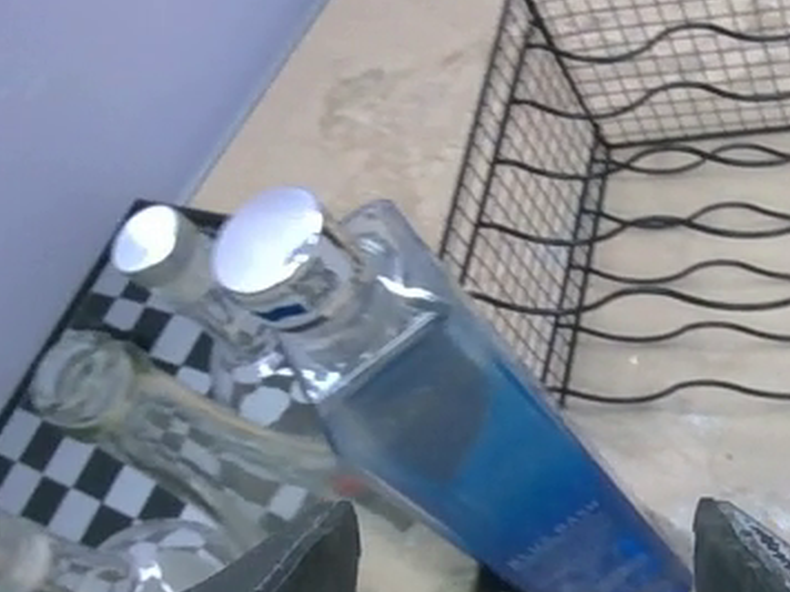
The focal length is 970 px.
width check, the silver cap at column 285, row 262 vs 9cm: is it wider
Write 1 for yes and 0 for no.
0

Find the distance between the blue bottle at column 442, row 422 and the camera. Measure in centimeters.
29.3cm

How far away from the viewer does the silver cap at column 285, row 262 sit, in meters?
0.243m

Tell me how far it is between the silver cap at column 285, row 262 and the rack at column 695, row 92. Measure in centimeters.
45.6cm

